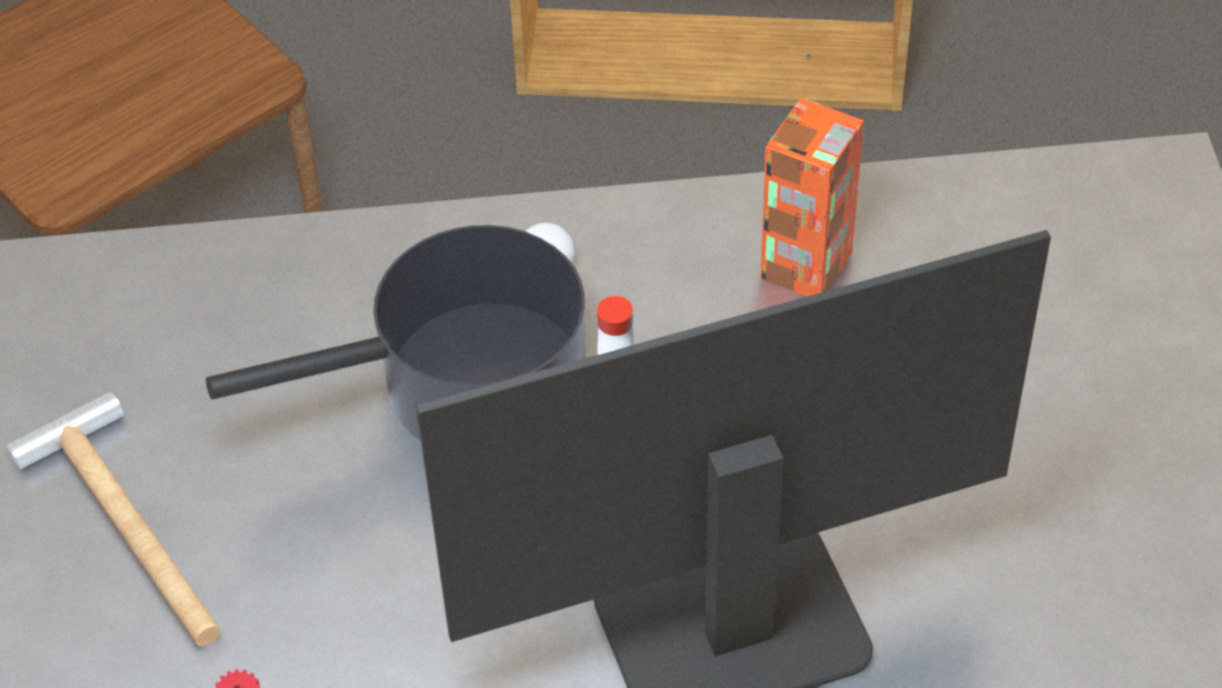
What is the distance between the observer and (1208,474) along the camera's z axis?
7.157 ft

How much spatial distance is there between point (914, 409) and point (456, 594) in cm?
40.6

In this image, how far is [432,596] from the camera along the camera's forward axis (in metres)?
2.114

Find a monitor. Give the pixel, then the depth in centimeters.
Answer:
[731, 469], 185.1 centimeters

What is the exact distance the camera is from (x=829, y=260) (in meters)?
2.299

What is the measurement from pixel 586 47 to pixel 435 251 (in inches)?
66.93

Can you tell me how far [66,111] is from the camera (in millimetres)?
3199

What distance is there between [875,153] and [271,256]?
1.588 metres

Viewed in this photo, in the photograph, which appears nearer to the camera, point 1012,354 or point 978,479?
point 1012,354

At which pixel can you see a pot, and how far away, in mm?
[453,320], 2317 mm

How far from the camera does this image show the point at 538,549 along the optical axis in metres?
1.886

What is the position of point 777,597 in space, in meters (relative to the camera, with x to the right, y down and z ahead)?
(0.150, 0.229, 2.093)

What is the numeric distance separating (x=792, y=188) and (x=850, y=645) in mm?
450

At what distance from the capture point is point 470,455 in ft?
5.781

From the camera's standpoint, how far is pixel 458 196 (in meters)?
3.710

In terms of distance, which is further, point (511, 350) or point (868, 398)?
point (511, 350)

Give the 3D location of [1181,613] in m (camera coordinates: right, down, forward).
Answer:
(0.513, 0.242, 2.085)

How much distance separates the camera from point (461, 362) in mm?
2283

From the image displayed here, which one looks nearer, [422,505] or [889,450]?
[889,450]
